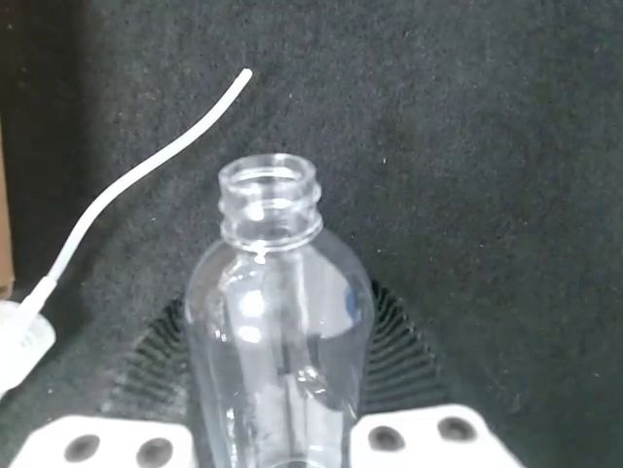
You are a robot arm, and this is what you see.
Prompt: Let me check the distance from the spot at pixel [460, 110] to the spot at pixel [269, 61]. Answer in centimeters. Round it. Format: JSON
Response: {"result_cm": 7}

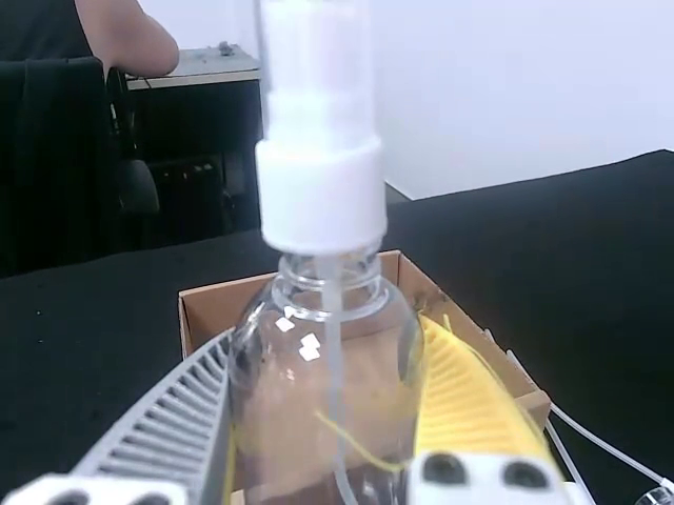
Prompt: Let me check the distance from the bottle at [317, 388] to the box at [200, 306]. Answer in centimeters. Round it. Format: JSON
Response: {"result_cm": 25}

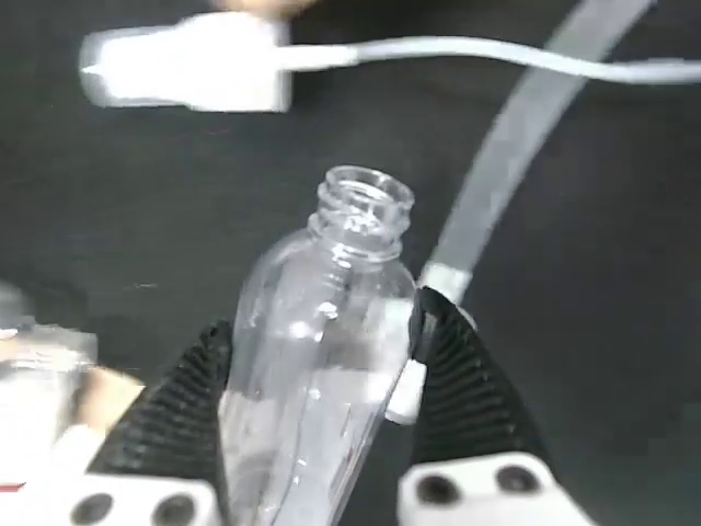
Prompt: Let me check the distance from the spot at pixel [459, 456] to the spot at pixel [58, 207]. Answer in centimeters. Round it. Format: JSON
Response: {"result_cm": 14}

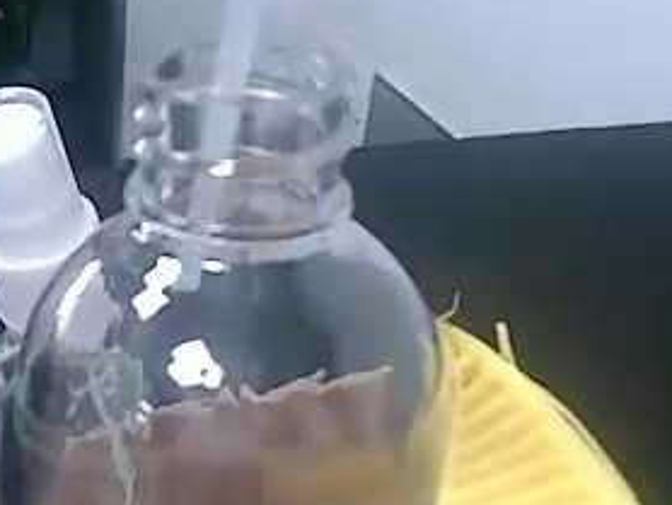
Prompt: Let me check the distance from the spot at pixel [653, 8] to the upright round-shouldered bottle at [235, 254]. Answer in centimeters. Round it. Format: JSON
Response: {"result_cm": 94}

